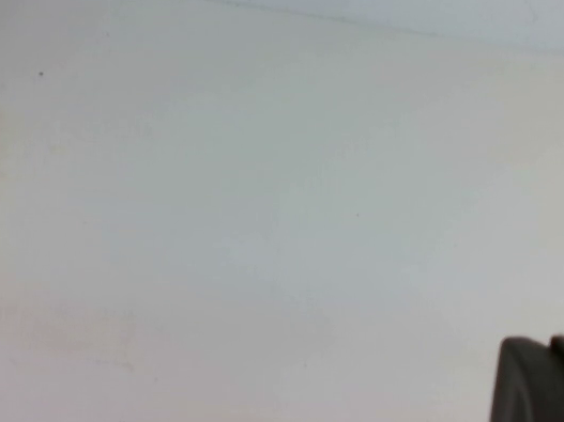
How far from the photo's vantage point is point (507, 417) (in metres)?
0.109

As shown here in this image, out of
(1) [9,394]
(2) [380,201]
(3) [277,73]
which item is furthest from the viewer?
(3) [277,73]

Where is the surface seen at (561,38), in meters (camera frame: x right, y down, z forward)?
(0.247, -0.153, 0.578)

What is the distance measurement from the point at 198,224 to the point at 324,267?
2.86 inches

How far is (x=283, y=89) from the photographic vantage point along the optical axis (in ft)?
1.560

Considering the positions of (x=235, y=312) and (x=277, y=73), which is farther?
(x=277, y=73)

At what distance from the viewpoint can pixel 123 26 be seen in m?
0.507

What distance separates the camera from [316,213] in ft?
1.238

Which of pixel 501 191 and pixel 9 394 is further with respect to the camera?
pixel 501 191

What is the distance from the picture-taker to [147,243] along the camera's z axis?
338 millimetres

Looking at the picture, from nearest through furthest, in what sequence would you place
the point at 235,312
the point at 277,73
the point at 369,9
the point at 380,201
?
the point at 235,312, the point at 380,201, the point at 277,73, the point at 369,9

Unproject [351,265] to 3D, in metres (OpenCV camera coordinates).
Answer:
(0.038, 0.029, 0.349)

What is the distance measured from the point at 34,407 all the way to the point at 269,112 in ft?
0.835

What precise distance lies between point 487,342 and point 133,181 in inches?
8.28

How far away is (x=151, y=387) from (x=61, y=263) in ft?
0.274

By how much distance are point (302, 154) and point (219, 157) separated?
54 mm

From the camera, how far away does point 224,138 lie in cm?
41.7

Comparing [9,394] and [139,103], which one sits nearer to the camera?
[9,394]

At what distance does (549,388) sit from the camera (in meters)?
0.094

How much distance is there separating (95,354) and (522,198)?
28.3cm

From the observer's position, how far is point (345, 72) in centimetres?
51.0

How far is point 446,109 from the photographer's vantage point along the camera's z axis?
0.491 m

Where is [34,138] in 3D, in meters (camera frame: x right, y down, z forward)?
(-0.146, -0.043, 0.387)
